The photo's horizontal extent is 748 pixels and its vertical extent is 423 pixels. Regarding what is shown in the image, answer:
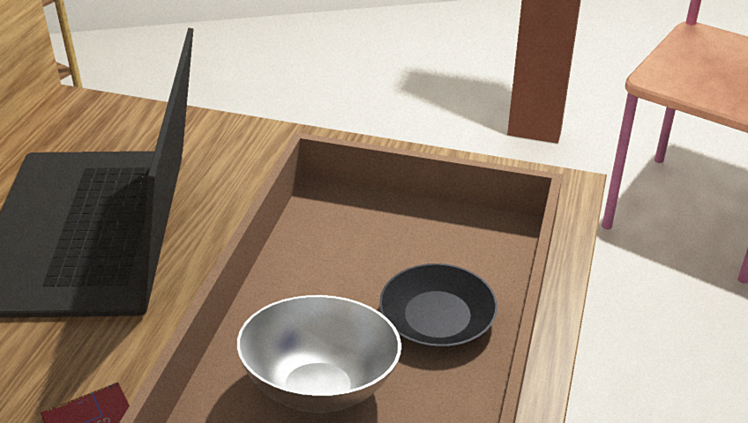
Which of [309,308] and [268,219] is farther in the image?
[268,219]

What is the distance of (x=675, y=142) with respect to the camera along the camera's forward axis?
2.966m

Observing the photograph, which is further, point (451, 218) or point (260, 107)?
point (260, 107)

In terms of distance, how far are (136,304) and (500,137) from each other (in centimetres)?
191.8

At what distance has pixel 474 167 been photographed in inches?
54.00

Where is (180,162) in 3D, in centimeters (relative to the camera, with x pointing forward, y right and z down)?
(149.2, -30.2, -7.6)

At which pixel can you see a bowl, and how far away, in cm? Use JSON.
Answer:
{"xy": [318, 352], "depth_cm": 116.9}

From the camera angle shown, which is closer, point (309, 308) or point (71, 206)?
point (309, 308)

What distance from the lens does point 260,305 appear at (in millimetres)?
1250

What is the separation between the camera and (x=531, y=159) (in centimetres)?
289.2

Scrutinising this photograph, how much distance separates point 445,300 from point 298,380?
235 mm

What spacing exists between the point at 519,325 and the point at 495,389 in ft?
0.370

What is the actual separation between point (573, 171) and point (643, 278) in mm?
1094

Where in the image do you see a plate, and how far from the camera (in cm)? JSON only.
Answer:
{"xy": [438, 304], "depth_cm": 124.6}

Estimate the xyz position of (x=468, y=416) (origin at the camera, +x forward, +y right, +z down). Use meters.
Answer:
(1.107, 0.110, 0.237)

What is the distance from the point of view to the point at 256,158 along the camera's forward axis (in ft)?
4.960

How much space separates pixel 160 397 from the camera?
1070 mm

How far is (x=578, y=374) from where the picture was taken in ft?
7.298

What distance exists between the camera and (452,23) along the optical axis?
11.719 feet
